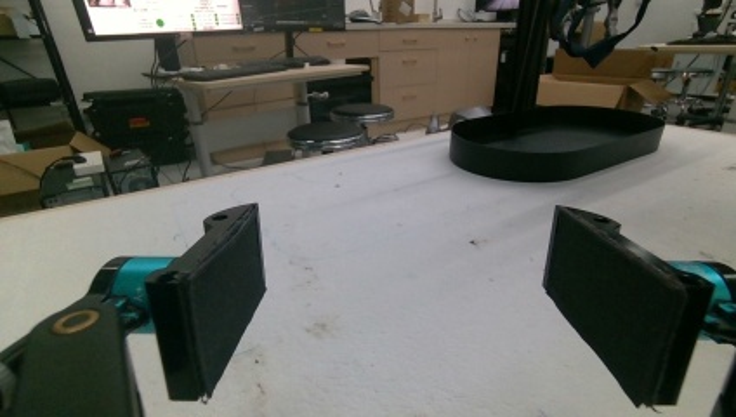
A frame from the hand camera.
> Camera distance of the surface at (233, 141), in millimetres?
Approximately 1864 mm.
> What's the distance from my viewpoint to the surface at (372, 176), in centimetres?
Approximately 39.5 cm.
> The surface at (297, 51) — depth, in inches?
Approximately 77.7 in.
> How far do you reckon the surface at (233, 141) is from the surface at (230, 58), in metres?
Approximately 0.394 m.
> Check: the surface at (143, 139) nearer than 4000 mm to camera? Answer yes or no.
Yes.
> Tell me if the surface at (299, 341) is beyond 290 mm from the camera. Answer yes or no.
No.
